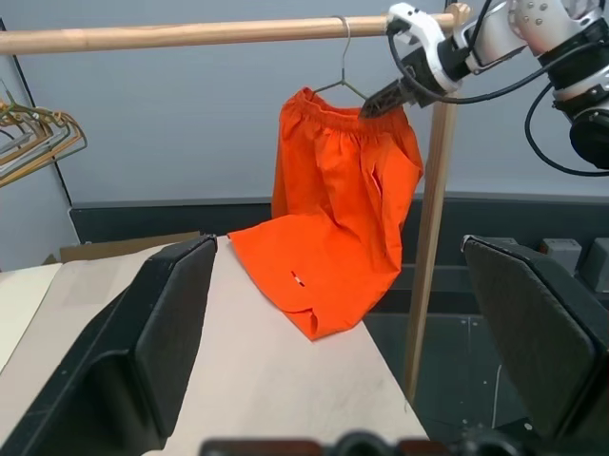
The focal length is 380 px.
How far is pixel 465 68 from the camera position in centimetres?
40.5

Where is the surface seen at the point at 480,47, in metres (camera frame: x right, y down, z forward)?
(0.180, -0.188, 0.383)

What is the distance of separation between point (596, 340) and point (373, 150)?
1.600 feet

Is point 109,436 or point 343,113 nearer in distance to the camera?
point 109,436

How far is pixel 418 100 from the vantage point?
448 mm

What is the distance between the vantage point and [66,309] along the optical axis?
49.8 centimetres

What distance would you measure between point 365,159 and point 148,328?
1.650 ft

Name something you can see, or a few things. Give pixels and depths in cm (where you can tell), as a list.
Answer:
- hanger (343, 79)
- rail (191, 35): 55.7 cm
- shorts (333, 210): 61.0 cm
- table (277, 381): 37.7 cm

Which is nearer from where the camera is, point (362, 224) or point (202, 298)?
point (202, 298)

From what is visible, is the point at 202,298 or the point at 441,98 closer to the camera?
the point at 202,298

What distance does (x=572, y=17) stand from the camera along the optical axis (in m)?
0.328

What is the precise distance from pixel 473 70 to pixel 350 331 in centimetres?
31.6

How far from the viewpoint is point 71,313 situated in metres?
0.491

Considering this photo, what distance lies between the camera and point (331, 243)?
568mm

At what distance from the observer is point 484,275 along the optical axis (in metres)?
0.098

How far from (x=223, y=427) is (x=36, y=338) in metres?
0.283

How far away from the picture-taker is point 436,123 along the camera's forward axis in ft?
1.911

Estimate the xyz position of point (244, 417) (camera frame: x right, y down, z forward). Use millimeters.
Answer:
(-56, 174, 344)
